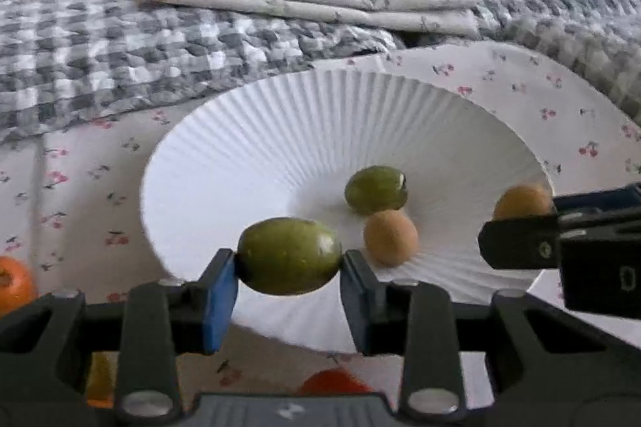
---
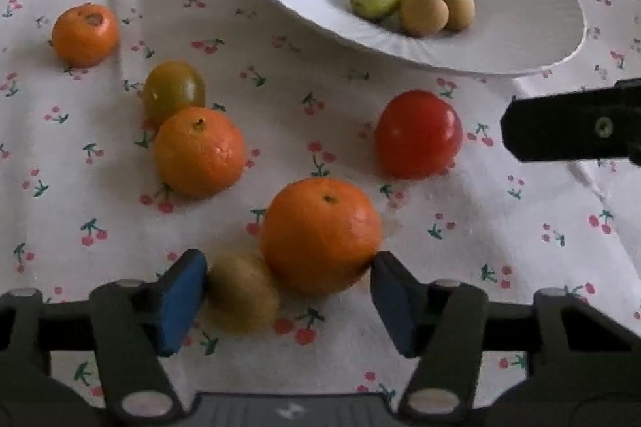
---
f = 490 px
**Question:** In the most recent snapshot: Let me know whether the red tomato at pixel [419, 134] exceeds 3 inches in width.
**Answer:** Nope.

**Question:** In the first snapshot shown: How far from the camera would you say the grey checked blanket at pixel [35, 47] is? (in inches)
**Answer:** 14.3

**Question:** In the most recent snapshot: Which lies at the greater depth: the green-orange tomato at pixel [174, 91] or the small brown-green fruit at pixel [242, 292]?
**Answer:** green-orange tomato

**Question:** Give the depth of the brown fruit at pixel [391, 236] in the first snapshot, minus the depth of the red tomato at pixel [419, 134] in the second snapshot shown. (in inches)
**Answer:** 1.5

